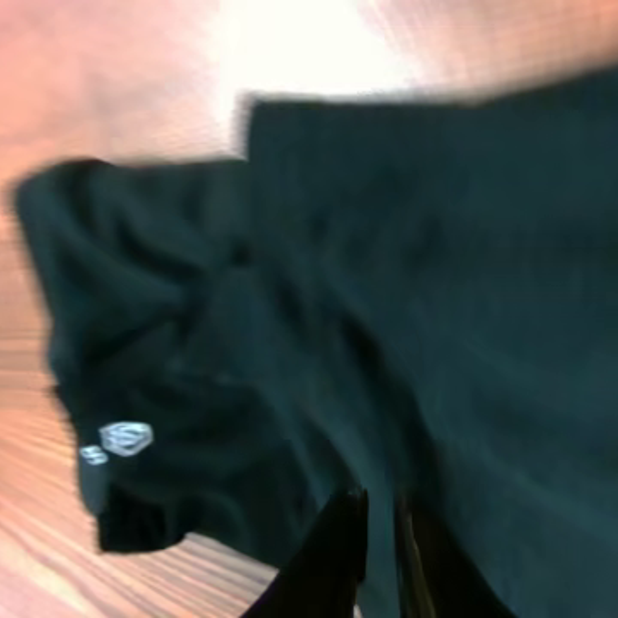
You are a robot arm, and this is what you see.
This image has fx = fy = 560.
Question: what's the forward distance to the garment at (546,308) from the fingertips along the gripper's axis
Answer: 0.070 m

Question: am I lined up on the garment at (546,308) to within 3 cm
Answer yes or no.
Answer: no

